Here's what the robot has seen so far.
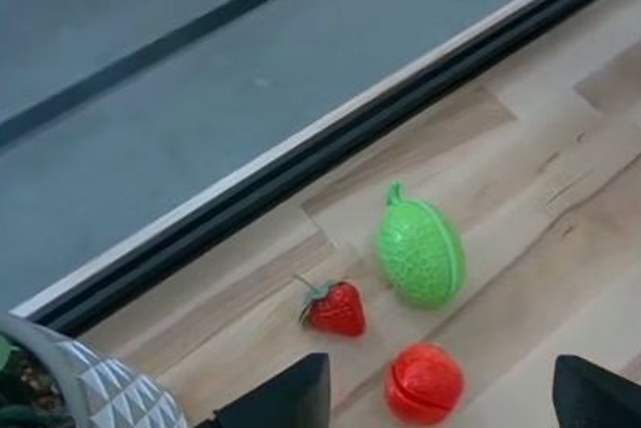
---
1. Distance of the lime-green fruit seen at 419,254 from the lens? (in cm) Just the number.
30.3
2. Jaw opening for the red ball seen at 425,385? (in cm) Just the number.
4.5
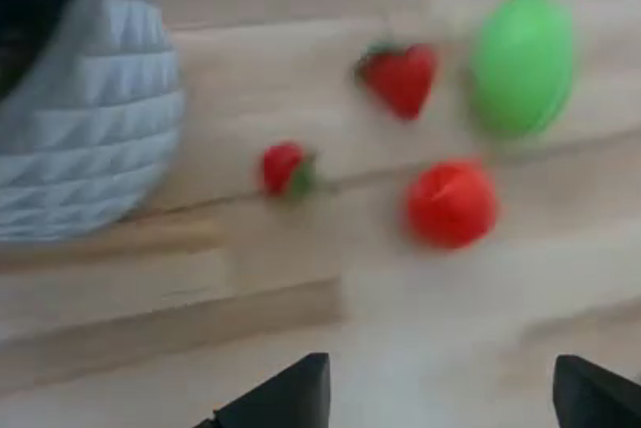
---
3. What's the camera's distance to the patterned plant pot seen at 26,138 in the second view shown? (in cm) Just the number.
13.3
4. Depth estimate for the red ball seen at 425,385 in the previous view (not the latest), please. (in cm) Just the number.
27.7
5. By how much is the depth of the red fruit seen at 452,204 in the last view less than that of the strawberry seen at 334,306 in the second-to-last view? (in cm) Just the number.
6.7
